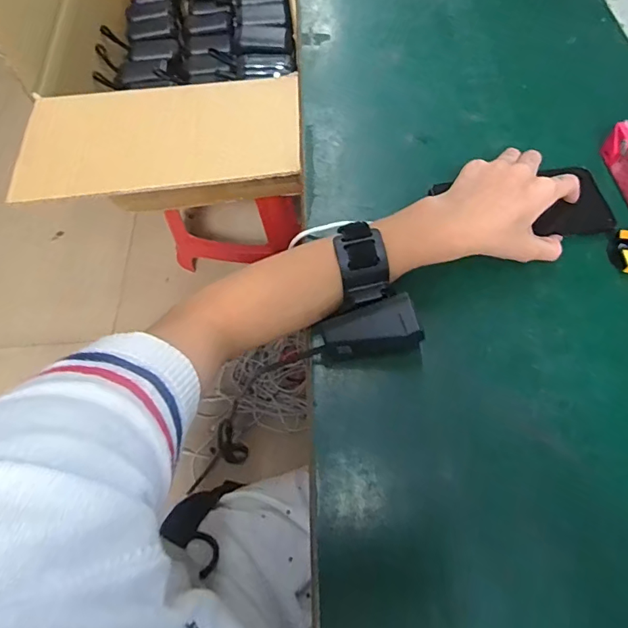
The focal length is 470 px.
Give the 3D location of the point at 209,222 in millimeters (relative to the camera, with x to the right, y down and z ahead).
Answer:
(-283, -264, 1306)

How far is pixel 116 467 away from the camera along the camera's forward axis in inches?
8.22

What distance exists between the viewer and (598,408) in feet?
1.12

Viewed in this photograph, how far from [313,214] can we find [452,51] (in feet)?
0.87

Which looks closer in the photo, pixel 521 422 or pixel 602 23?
pixel 521 422

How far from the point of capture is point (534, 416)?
0.35 m

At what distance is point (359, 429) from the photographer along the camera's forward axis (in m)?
0.35

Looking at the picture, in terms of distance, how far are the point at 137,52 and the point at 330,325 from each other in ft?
2.58

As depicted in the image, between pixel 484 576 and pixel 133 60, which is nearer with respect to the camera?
pixel 484 576

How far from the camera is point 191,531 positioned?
483 millimetres

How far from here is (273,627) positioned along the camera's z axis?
421 mm

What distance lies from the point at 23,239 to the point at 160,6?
0.79m

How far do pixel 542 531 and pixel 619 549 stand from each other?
4.7cm

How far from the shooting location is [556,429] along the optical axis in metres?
0.34

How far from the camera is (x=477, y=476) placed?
33.3 cm

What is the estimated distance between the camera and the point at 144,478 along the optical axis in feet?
0.73

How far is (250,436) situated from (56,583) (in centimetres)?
95.1

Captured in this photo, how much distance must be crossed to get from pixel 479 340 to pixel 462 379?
0.04 meters

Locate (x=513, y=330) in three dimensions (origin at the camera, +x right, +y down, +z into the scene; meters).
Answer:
(0.161, 0.011, 0.370)

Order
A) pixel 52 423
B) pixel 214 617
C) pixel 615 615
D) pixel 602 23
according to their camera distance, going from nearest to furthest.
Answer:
pixel 52 423
pixel 214 617
pixel 615 615
pixel 602 23

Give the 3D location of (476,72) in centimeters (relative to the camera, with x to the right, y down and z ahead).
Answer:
(18.1, -26.9, 46.9)

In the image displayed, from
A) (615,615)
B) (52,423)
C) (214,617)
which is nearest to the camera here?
(52,423)

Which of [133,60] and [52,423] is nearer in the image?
[52,423]
